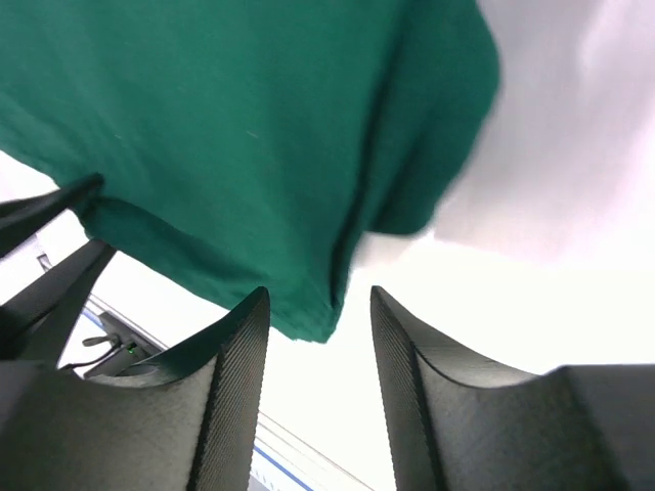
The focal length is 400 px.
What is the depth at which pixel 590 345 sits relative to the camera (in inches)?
5.89

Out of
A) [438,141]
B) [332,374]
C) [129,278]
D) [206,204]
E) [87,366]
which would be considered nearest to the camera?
[438,141]

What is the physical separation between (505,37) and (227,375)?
0.121 meters

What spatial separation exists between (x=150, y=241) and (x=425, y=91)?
154 mm

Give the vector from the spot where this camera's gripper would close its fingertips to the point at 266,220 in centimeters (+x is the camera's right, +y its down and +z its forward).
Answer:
(-2.3, -3.1, 2.3)

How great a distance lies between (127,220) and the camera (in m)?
0.207

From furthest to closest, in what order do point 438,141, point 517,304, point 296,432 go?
1. point 296,432
2. point 517,304
3. point 438,141

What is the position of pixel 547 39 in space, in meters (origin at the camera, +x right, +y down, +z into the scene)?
(0.064, -0.059, 0.112)

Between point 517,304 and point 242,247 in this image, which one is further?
point 242,247

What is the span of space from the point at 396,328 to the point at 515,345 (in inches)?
3.73

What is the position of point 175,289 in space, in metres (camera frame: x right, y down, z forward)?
(-0.127, 0.040, 0.343)

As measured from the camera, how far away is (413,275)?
0.599 ft

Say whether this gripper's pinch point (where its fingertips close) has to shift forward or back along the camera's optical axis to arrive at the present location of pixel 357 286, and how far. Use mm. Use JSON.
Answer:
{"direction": "forward", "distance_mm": 56}

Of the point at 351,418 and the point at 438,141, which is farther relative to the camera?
the point at 351,418

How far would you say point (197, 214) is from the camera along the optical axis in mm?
190

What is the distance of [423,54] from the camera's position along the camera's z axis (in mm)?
114

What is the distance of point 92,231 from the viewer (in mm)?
209

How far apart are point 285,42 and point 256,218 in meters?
0.075

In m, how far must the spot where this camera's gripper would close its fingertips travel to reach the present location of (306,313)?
0.067

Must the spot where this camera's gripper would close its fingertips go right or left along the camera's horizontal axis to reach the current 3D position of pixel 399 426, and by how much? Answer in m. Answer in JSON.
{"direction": "right", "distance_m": 0.019}

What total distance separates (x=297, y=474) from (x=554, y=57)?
37.1 cm

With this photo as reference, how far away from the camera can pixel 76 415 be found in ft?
0.125

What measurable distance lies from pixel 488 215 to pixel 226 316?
0.101 m

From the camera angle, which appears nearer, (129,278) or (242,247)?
(242,247)

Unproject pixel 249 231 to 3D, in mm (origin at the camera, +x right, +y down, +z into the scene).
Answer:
(-33, -6, 182)

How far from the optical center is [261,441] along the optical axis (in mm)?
376

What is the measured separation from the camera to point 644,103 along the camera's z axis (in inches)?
4.20
